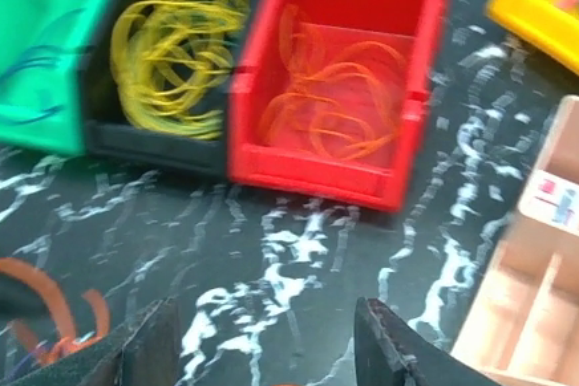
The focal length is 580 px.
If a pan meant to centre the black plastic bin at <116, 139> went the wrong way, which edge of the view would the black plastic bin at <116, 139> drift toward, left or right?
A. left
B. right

A

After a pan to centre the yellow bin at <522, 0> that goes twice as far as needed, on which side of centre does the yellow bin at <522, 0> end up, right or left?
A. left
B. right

A

